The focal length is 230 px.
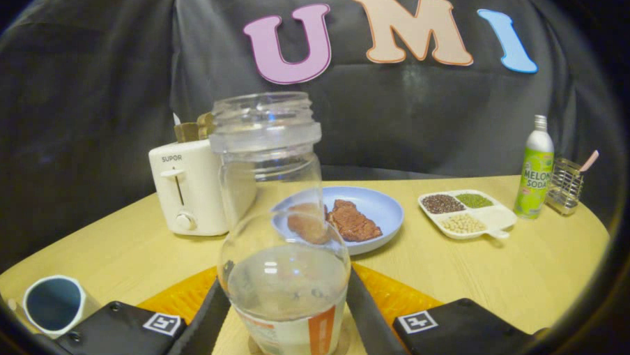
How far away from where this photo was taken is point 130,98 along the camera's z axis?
1.841 ft

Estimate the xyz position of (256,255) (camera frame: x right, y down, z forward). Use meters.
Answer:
(-0.024, 0.038, 0.088)

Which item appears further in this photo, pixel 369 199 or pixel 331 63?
pixel 331 63

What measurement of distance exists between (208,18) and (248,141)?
99.9 centimetres

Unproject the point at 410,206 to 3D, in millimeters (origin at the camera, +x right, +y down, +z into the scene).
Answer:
(164, 56, 368)

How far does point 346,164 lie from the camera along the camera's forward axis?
69.9 cm

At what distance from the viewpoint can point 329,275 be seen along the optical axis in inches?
3.62

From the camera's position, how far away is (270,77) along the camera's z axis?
0.668 meters

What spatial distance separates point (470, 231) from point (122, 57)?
3.540 ft

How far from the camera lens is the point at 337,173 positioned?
0.708 meters

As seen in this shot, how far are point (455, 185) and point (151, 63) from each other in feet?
3.585

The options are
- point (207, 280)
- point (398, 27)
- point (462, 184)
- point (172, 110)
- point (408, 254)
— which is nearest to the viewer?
point (207, 280)

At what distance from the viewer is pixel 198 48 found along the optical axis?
684mm

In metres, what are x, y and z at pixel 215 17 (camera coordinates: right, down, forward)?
(-0.374, -0.735, 0.622)

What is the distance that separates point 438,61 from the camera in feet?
1.658

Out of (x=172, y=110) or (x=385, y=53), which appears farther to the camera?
(x=172, y=110)

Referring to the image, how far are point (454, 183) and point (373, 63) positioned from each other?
0.428 meters

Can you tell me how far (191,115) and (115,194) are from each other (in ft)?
1.521

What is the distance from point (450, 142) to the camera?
580 millimetres

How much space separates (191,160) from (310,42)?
0.566 m

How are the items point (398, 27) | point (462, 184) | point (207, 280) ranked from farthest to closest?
point (398, 27) → point (462, 184) → point (207, 280)

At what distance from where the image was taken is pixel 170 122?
759mm

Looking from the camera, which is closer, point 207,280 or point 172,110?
point 207,280
